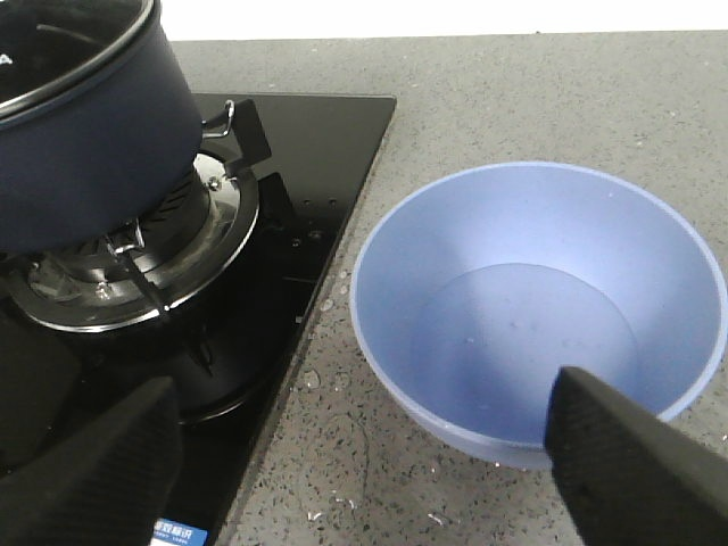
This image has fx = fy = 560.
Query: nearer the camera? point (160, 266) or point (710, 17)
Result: Point (160, 266), it seems.
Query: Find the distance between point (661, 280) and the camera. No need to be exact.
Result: It's about 0.25 metres away.
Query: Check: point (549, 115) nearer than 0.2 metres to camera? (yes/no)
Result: No.
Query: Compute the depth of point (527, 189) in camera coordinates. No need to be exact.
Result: Its depth is about 0.29 metres.
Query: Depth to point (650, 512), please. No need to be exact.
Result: Estimated at 0.08 metres.
